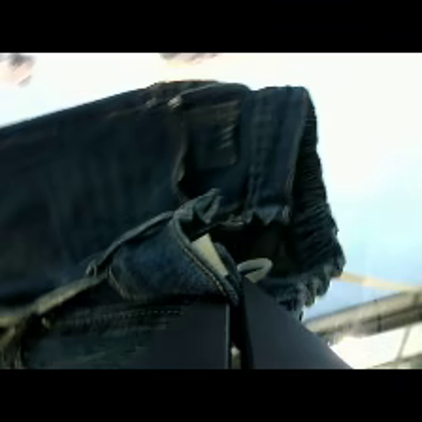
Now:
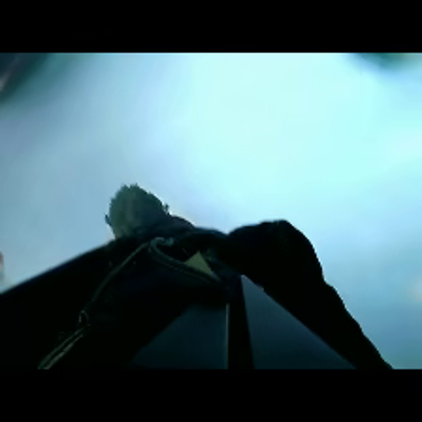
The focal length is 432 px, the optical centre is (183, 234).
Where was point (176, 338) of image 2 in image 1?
on the gripper
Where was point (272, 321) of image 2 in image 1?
on the gripper
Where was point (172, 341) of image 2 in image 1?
on the gripper
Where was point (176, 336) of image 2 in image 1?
on the gripper
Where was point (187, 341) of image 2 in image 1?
on the gripper
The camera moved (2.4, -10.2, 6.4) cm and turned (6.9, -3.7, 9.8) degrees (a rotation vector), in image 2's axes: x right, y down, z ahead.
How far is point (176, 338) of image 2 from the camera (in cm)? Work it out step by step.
Match in image 1: it moves with the camera, so can't triangulate
Depth ≈ 11.1 cm
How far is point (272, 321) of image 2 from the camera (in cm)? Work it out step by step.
Match in image 1: it moves with the camera, so can't triangulate
Depth ≈ 12.3 cm
